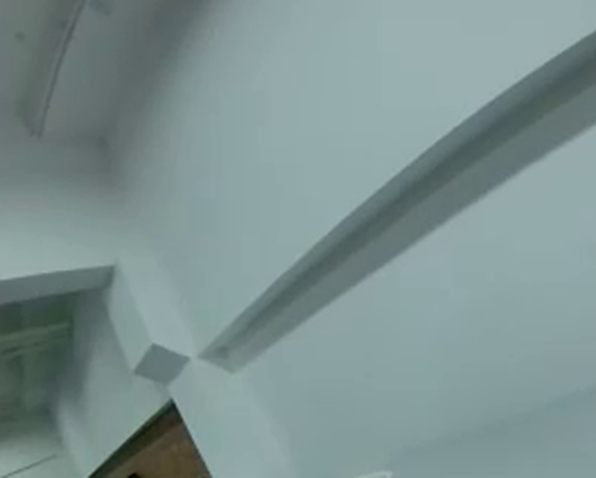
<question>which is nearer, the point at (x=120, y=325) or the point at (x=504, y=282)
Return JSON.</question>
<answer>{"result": "point at (x=504, y=282)"}</answer>
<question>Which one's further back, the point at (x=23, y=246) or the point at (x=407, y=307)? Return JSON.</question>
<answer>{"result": "point at (x=23, y=246)"}</answer>
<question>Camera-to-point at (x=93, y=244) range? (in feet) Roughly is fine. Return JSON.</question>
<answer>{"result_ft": 6}</answer>
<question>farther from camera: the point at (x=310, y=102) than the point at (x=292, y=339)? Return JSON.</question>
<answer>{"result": false}</answer>
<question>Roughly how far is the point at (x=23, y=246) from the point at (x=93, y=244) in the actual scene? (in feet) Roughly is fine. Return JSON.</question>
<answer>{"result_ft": 1}</answer>
